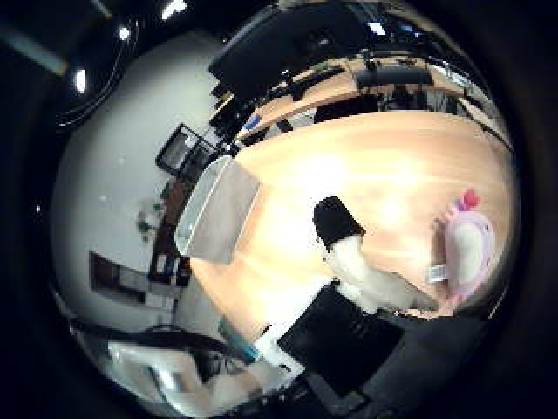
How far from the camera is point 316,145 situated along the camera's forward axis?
15.83 inches

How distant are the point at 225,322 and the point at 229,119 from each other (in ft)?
9.986

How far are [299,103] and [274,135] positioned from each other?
197.7cm

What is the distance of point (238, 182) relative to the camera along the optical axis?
41.1cm

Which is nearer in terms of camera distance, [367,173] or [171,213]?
[367,173]

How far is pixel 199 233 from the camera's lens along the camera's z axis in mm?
329

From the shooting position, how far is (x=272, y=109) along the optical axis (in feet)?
2.122

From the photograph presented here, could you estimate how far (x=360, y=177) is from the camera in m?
0.272

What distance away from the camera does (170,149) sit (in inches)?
76.59

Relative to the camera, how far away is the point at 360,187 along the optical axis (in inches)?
10.35

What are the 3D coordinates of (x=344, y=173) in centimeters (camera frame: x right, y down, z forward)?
(16.4, -8.1, 30.1)

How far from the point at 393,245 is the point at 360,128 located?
34.1 centimetres

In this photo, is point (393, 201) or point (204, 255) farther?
point (204, 255)

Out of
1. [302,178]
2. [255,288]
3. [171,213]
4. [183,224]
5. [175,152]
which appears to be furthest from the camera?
[175,152]

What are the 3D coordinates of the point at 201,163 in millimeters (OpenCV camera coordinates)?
(-1603, -893, 2417)

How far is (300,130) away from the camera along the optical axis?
0.498 metres

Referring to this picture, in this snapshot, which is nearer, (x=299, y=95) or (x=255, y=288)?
(x=255, y=288)

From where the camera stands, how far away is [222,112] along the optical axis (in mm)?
2160

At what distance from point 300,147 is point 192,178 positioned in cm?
261.8

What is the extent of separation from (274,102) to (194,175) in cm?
234.0

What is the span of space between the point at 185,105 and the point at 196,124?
20.77 inches

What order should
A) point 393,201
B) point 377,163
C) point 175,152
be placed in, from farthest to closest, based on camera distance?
point 175,152
point 377,163
point 393,201

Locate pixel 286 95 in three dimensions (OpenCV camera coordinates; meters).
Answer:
(0.050, -0.662, 0.634)
